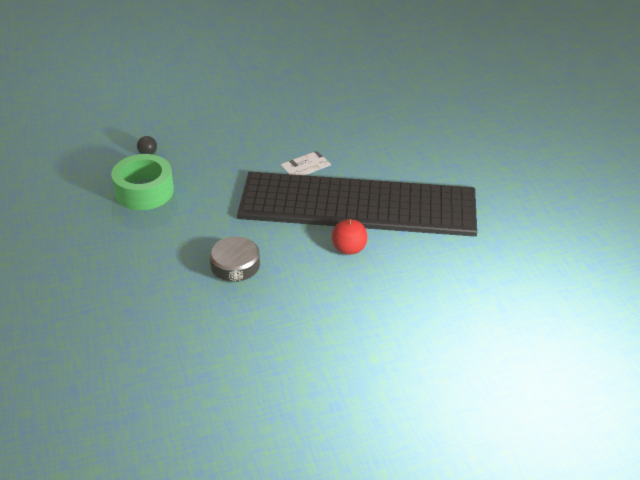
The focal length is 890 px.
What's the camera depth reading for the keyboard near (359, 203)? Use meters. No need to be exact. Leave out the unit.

1.6

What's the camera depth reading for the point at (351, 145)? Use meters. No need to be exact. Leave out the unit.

1.8

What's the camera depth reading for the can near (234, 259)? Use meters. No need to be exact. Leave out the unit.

1.5

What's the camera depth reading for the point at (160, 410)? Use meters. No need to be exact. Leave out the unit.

1.3

